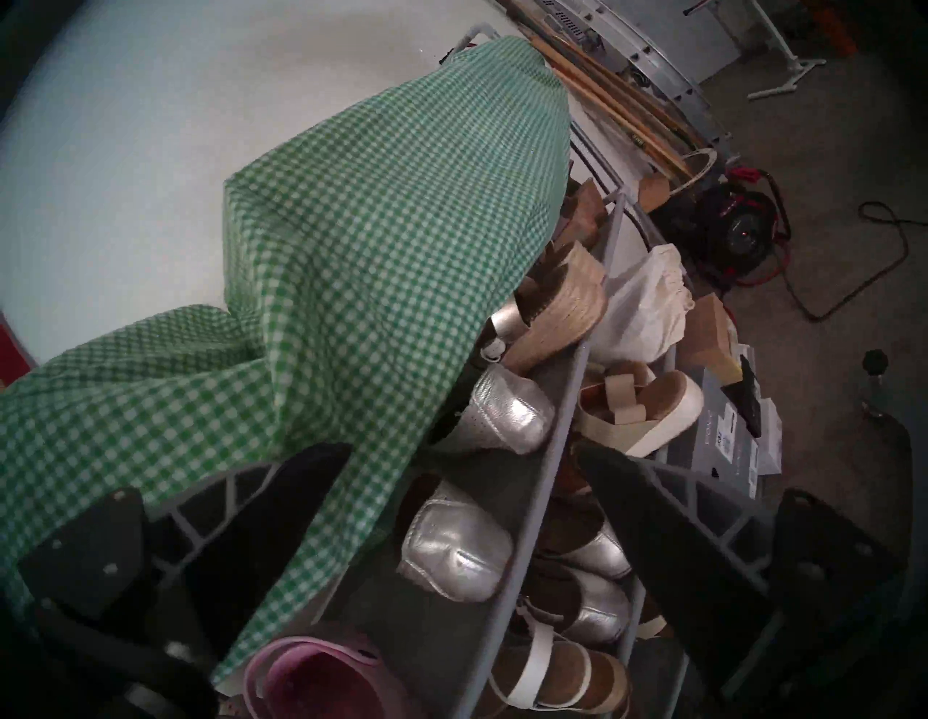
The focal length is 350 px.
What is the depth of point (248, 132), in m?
0.515
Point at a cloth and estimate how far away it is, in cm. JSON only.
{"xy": [378, 236], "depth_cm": 17.9}
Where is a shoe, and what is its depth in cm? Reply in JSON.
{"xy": [455, 552], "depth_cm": 21.4}
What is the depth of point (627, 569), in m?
0.331
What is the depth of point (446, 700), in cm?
19.6
